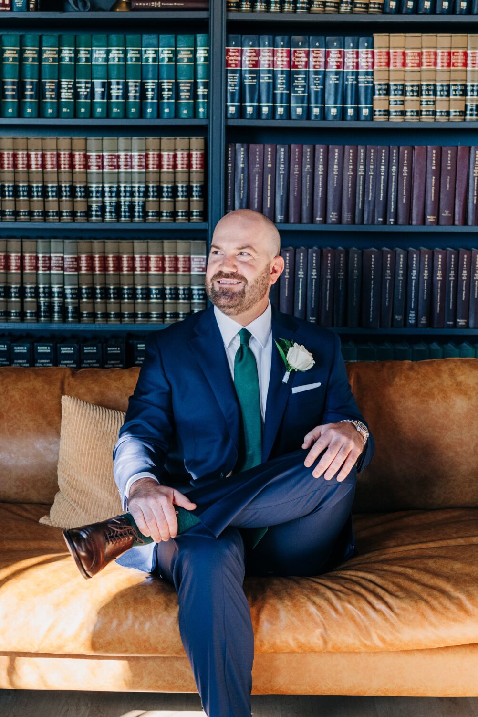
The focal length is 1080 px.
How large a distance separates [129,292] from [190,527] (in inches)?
66.4

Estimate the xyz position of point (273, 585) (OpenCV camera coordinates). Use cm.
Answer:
(7, 49, 232)

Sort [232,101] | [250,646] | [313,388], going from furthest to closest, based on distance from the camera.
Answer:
1. [232,101]
2. [313,388]
3. [250,646]

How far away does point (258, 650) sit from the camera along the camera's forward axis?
7.32 ft

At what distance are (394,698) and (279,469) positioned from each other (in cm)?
80

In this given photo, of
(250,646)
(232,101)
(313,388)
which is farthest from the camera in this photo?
(232,101)

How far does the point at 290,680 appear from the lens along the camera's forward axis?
227cm

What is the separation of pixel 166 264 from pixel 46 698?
1.65m

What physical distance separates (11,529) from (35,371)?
48 cm

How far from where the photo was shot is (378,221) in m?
3.74

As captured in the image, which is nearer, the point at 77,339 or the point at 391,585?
the point at 391,585

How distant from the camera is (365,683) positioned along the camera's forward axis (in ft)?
7.48

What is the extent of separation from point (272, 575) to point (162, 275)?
1.61 metres

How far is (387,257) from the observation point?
374cm

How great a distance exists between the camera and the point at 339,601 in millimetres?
2239

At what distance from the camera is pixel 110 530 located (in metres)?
2.17

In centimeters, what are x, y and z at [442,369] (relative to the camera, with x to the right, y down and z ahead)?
(54, 3, 288)

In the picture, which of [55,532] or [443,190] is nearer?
[55,532]

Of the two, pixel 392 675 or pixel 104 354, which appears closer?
pixel 392 675

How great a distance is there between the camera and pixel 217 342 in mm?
2553

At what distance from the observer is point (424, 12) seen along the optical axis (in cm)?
367

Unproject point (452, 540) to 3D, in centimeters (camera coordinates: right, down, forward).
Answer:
(50, 43, 255)

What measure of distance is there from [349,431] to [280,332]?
1.23 ft
